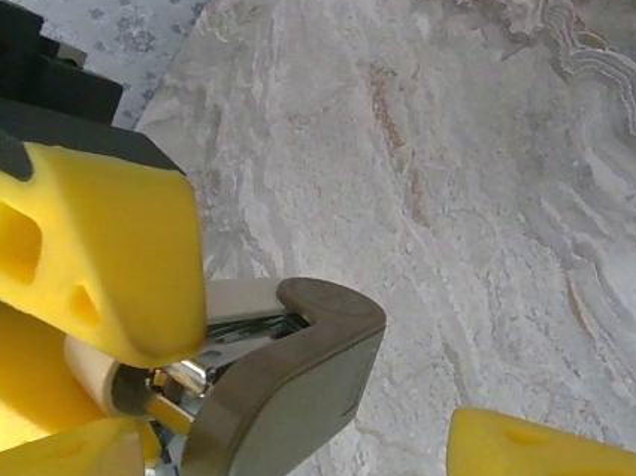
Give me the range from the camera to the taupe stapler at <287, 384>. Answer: 3.7 inches.
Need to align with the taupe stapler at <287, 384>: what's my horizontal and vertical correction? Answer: 0.0 inches left; 0.3 inches up.
